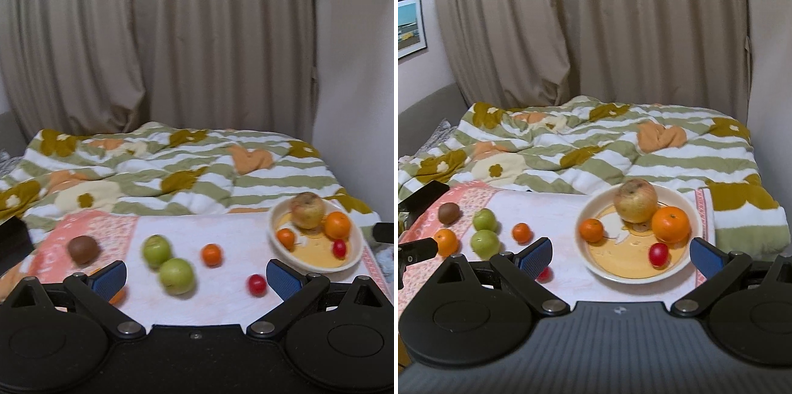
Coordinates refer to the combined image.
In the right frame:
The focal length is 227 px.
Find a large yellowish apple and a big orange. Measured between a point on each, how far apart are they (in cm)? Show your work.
Large yellowish apple: pixel (636, 201), depth ≈ 33.7 cm
Big orange: pixel (671, 224), depth ≈ 31.5 cm
Difference in the image plane ≈ 5.9 cm
Depth difference = 33.7 − 31.5 = 2.2 cm
Total distance = √(difference in the image plane² + depth difference²) = √(5.9² + 2.2²) = 6.3 cm
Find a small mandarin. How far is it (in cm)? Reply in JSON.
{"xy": [521, 232], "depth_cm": 35.6}
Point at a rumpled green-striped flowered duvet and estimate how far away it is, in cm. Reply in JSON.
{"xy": [603, 152], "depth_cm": 82.9}
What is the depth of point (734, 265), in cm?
7.7
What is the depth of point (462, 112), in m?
1.470
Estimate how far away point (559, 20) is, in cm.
105.4
